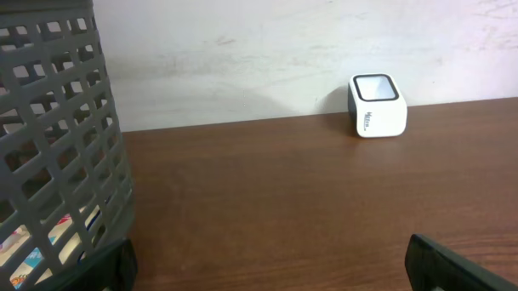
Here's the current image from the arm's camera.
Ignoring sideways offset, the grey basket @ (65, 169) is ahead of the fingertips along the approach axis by 11.5 centimetres.
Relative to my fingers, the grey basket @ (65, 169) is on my left.
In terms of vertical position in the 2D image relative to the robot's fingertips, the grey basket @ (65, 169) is further up.
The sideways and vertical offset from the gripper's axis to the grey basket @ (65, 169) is 16.2 centimetres to the left and 3.3 centimetres down.
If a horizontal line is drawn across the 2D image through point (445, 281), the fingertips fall above it.
